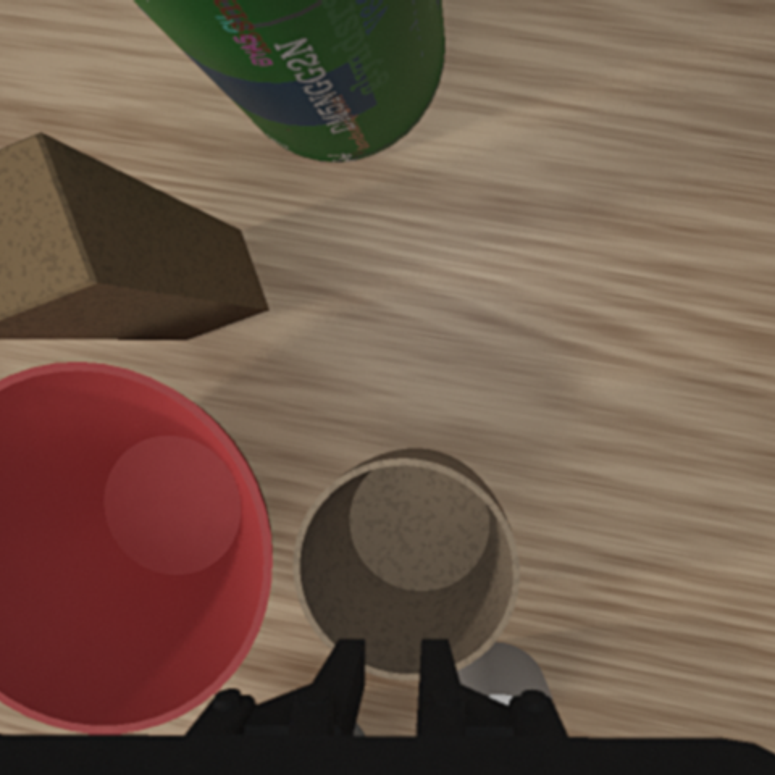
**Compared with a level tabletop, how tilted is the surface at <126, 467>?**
1°

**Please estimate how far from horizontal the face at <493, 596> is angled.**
84°

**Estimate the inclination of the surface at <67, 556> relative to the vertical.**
32°

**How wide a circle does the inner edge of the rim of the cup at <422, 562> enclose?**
60 millimetres

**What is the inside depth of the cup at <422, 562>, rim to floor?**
43 millimetres

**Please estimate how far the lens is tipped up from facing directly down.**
10°

